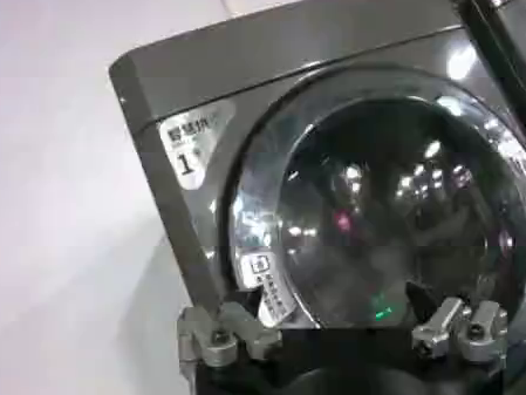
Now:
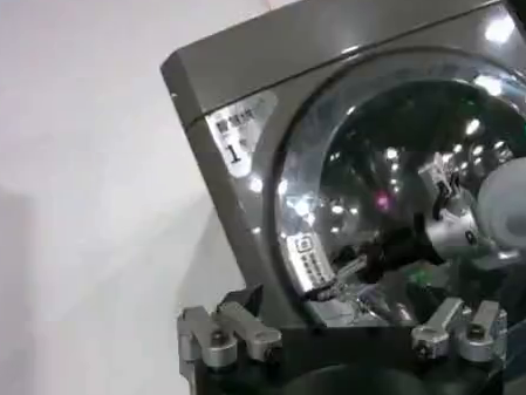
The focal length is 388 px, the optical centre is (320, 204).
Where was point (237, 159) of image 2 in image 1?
[189, 170]
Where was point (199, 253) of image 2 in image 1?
[147, 276]
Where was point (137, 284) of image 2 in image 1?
[74, 309]
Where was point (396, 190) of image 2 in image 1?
[357, 211]
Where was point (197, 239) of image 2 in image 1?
[145, 261]
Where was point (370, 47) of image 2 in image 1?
[333, 62]
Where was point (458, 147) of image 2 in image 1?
[420, 168]
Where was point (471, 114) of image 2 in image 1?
[432, 136]
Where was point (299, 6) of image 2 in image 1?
[262, 17]
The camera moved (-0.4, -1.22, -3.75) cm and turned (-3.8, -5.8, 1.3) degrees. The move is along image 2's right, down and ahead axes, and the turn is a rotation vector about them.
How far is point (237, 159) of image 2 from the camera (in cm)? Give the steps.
In image 1: (189, 170)
Lens distortion: small
Corrected for the turn = (189, 170) rotated by (3.8, 5.8, -1.3) degrees = (230, 148)
Disparity in y = 148 - 159 = -11 px
Pixels from centre = 148 - 204 = -56 px
Depth = (focal length × move down - pixels from centre × move ahead) / disparity = (388 × (-1.22) - (-56) × (-3.75)) / (-11) = (-473.36 - 210) / (-11) = -683.36 / (-11) = 62.1 cm
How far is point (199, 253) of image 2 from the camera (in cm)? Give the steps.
In image 1: (147, 276)
Lens distortion: small
Corrected for the turn = (147, 276) rotated by (3.8, 5.8, -1.3) degrees = (195, 251)
Disparity in x = 195 - 199 = -4 px, too small to triangulate
Depth ≈ 131.1 cm
